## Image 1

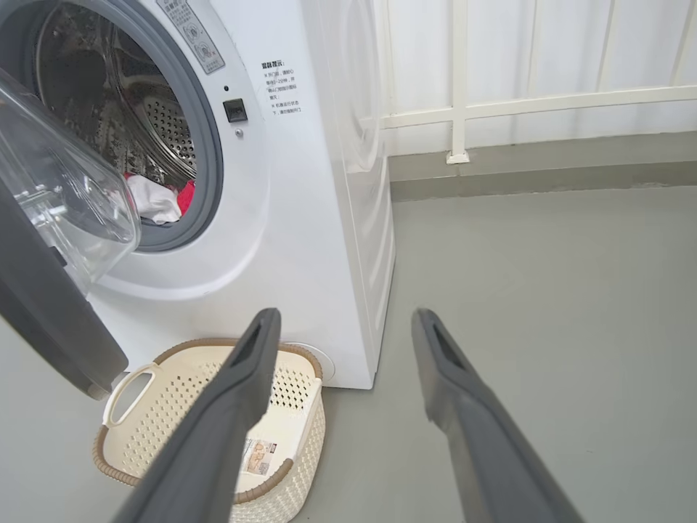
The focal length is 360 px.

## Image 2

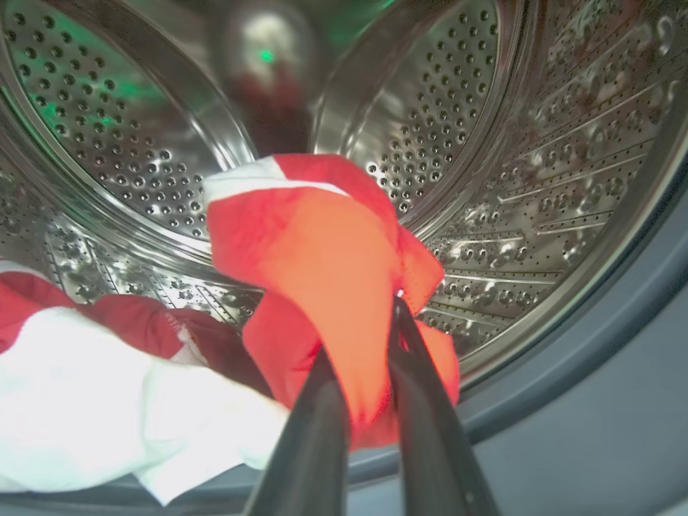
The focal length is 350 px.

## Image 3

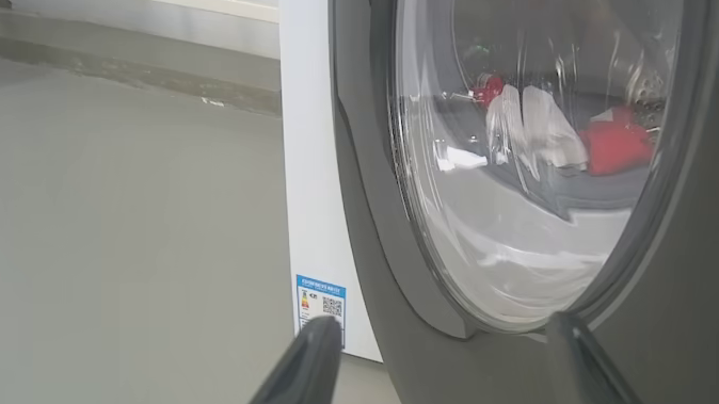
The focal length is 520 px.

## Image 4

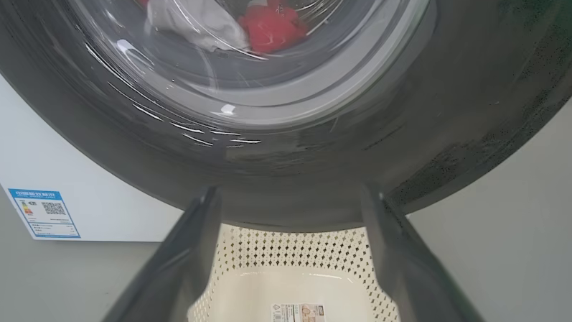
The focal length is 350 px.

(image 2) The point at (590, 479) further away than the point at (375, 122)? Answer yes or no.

no

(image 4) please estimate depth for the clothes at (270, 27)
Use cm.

43.1 cm.

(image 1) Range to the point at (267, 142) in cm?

Close to 38.1 cm.

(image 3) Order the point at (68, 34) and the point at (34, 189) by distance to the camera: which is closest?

The point at (34, 189), by the look of it.

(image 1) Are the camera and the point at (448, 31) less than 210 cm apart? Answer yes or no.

yes

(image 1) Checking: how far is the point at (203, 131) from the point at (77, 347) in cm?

Best guess: 26.6 cm.

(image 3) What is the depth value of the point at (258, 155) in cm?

Looks like 128.3 cm.

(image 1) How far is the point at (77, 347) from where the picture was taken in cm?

About 23.8 cm from the camera.

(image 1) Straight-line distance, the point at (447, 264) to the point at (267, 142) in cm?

That's roughly 63.7 cm.

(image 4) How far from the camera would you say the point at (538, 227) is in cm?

I'd say 73.8 cm.

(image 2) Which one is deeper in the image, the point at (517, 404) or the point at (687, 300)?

I'd go with the point at (517, 404).

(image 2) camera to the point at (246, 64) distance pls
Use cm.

It's about 32.7 cm away.

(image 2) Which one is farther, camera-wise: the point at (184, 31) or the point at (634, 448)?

My answer is the point at (184, 31).

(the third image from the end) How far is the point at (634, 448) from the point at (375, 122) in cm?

My estimate is 33.3 cm.

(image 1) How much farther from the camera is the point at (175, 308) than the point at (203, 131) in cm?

Around 15.4 cm deeper.

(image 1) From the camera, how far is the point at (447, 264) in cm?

Somewhere near 90.8 cm.

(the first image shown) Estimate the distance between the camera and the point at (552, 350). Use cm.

Somewhere near 63.7 cm.

